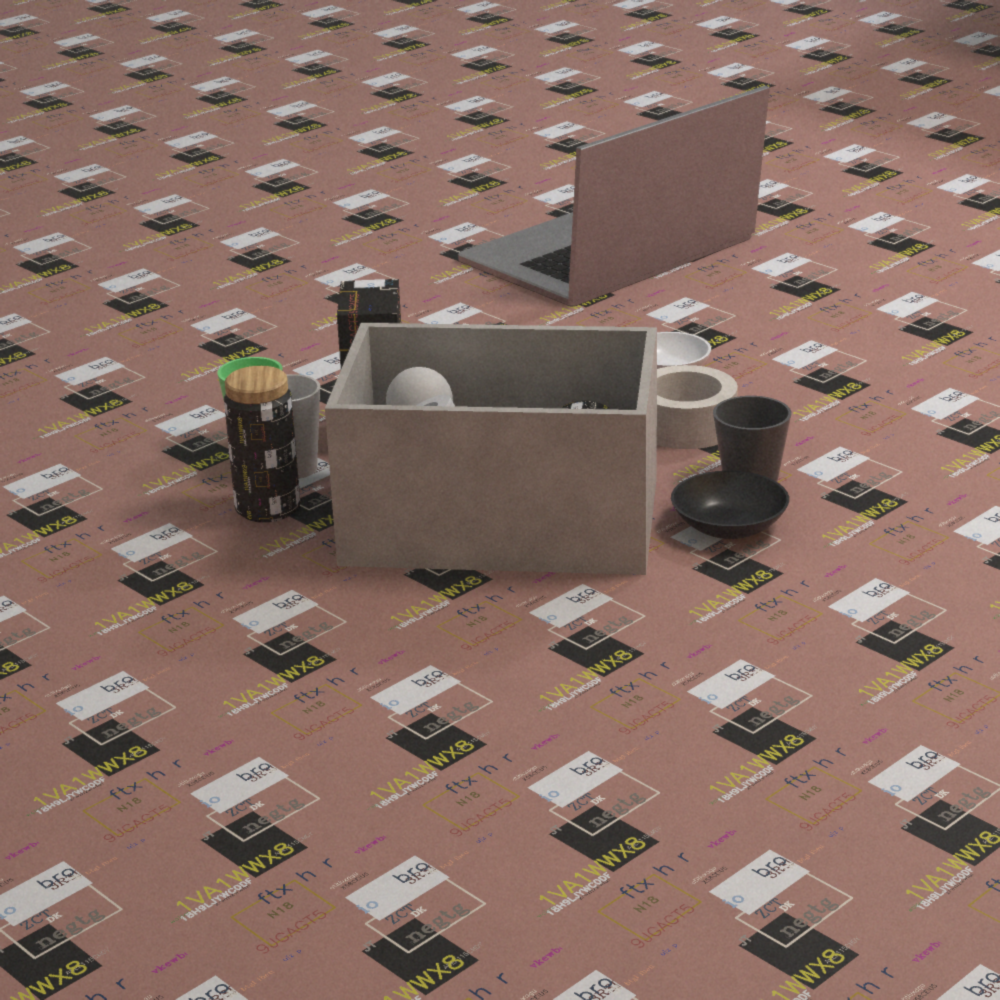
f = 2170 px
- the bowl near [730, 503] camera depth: 2.18 metres
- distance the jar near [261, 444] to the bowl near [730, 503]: 0.47 metres
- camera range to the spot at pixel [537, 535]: 2.07 metres
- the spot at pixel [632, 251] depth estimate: 2.68 metres
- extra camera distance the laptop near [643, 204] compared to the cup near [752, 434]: 0.49 metres
